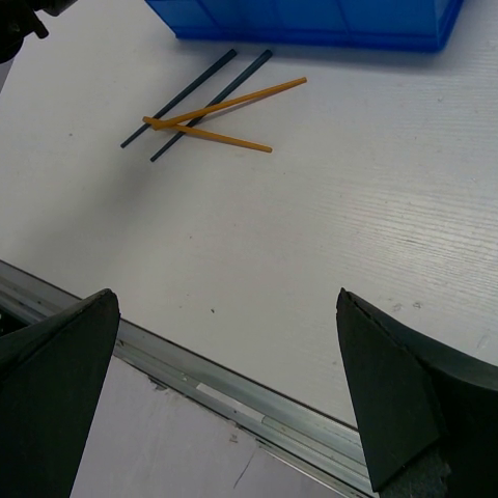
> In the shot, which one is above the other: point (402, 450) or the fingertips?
The fingertips appear above point (402, 450) in the shot.
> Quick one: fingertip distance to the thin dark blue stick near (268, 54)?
The fingertips are 15in from the thin dark blue stick near (268, 54).
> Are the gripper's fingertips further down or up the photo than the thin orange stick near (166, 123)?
The gripper's fingertips are further down in the photo.
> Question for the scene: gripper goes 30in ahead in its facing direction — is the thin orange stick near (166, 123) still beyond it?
no
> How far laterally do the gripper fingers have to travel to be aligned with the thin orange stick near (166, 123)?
4in left to line up with the thin orange stick near (166, 123).
